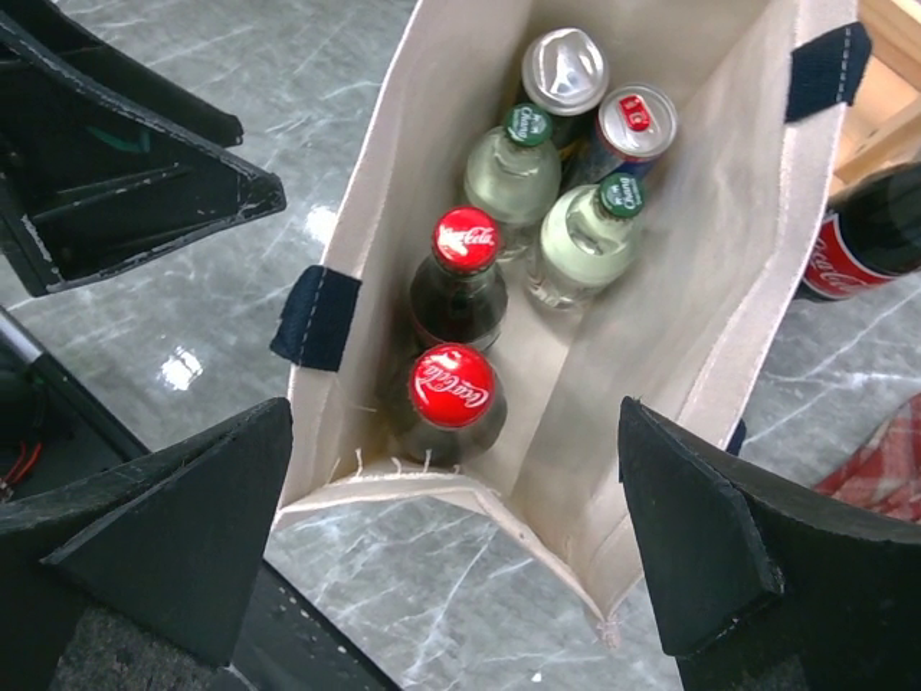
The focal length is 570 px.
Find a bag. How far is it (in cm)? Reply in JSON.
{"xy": [677, 339], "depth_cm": 29.9}
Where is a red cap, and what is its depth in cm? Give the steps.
Pixel: (452, 380)
Opposite edges: (409, 385), (494, 385)
Apparent size = 494 - 409 = 85 px
True size: about 2.7 cm
Depth = focal length * true size / apparent size = 570 * 2.7 / 85 = 18.1 cm
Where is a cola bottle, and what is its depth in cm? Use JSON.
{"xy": [868, 245], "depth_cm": 30.8}
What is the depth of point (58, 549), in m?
0.067
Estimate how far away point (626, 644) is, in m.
0.437
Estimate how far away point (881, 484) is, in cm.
44.5
